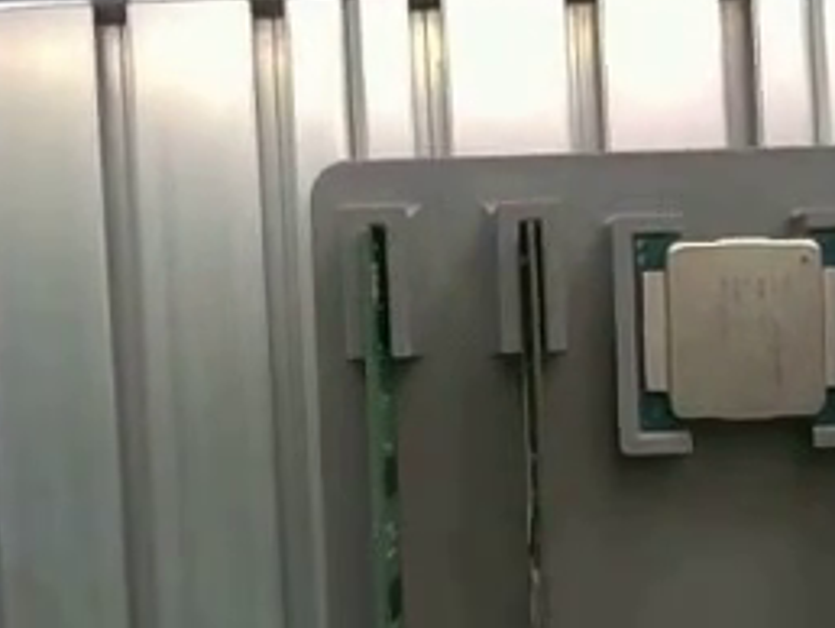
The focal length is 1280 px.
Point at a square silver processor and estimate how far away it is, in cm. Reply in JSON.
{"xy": [745, 302], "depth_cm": 30.6}
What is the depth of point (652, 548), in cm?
32.0
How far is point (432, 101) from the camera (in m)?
0.328
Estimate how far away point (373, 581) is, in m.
0.320
